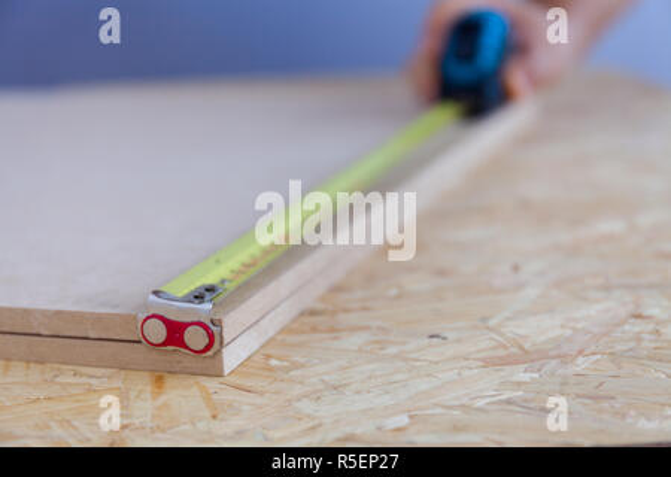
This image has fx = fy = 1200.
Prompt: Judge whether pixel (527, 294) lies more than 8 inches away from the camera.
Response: yep

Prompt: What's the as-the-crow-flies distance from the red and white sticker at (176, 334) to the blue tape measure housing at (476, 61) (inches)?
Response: 15.0

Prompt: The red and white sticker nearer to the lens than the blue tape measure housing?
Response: yep

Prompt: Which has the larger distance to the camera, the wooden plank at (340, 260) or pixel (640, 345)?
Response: wooden plank at (340, 260)

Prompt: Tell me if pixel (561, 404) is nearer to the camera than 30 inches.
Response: yep

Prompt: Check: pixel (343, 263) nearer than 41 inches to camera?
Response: yep

